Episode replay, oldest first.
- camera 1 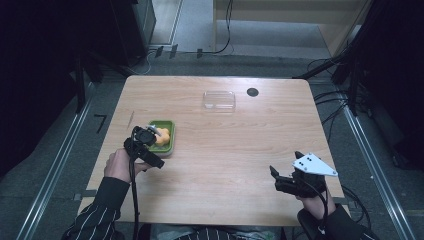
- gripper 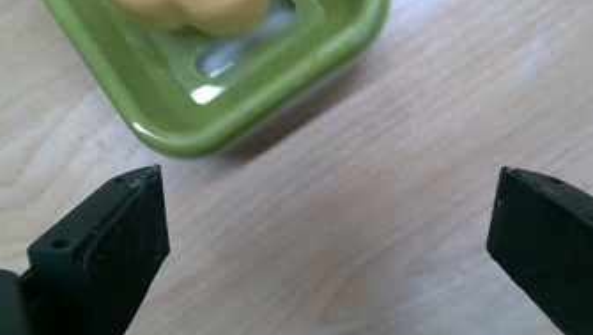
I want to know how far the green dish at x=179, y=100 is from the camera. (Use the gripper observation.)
14.5 cm
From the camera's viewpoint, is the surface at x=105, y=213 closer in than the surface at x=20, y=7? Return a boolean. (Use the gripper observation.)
true
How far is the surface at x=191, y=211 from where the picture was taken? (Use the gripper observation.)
15.7 cm
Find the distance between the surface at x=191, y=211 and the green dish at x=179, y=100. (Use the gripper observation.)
4.5 cm
